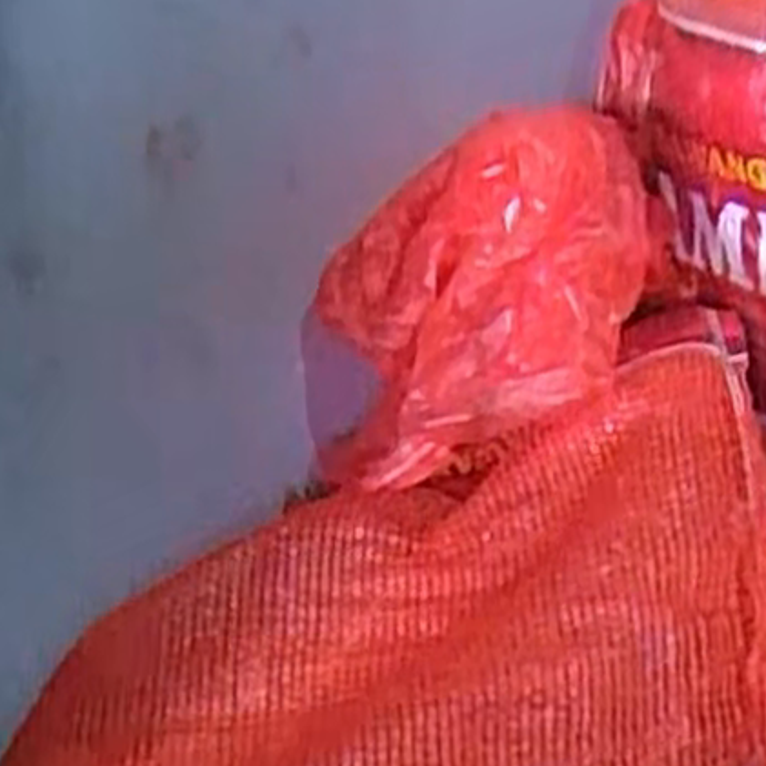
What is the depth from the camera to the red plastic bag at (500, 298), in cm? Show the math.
Edge pixels: (306, 383), (647, 194)
Actual span across the view ≈ 17.3 cm
Span in pixels = √((647 - 306)² + (383 - 194)²) = 390 px
Focal length ≈ 1390 px
Depth = focal length × actual span / span in pixels = 1390 × 17.3 / 390 = 61.7 cm
